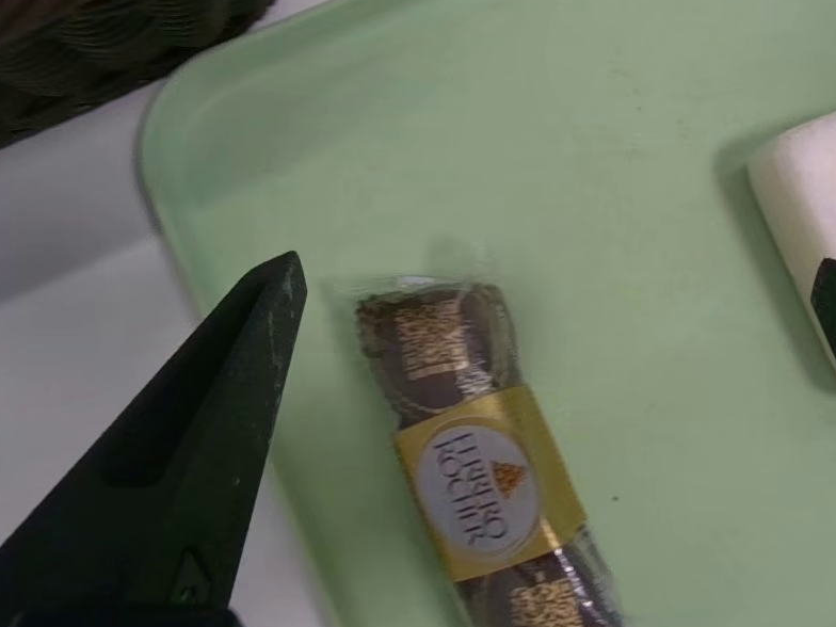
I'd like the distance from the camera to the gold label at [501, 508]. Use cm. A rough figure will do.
18 centimetres
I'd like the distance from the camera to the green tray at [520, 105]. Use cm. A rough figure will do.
23 centimetres
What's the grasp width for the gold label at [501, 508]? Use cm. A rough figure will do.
4 centimetres
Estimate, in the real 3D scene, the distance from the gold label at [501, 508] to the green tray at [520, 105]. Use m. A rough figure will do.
0.13 metres
